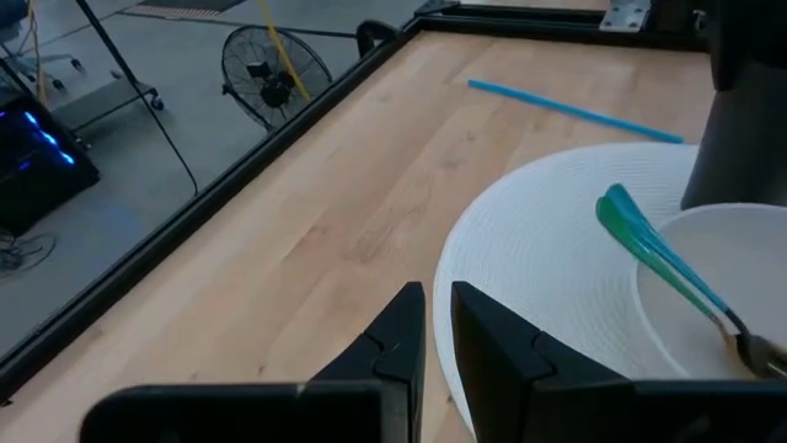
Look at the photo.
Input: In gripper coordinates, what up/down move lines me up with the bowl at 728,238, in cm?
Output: Down by 3.5 centimeters
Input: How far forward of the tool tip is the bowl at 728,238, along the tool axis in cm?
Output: 13.2 centimeters
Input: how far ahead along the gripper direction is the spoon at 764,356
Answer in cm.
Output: 9.0 centimeters
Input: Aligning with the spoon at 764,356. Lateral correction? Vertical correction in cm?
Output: Right by 19.9 centimeters, down by 9.1 centimeters
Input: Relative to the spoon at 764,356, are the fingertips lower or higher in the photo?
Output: Higher
